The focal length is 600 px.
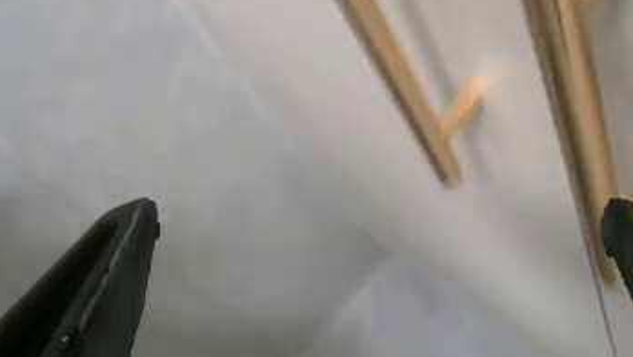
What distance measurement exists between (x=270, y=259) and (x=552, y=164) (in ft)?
1.90

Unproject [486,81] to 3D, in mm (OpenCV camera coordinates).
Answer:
(60, -34, 207)

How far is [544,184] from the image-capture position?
0.24m

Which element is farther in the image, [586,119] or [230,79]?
[230,79]

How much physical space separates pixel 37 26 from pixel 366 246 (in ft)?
1.67

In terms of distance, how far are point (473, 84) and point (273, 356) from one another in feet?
2.34

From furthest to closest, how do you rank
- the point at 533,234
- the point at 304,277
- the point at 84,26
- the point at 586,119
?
the point at 304,277
the point at 84,26
the point at 533,234
the point at 586,119

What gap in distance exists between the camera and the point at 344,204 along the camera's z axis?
0.77 metres

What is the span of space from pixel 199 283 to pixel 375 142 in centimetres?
40.7

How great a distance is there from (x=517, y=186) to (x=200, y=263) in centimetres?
51.8

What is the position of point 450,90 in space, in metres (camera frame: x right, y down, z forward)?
(0.054, -0.035, 0.238)

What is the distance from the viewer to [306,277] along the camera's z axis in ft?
2.68

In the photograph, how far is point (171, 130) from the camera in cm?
61.9

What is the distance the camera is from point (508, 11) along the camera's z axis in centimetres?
16.6

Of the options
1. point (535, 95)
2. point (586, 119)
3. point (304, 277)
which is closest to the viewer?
point (586, 119)

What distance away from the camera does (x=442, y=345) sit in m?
0.80

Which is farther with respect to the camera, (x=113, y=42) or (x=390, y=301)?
(x=390, y=301)

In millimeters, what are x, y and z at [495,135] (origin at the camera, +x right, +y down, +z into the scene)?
(73, -17, 238)

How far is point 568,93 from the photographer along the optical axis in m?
0.12

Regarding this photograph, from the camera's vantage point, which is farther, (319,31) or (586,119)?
(319,31)

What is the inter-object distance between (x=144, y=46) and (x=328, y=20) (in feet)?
1.08

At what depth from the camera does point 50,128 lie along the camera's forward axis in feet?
1.83

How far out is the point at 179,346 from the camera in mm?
754
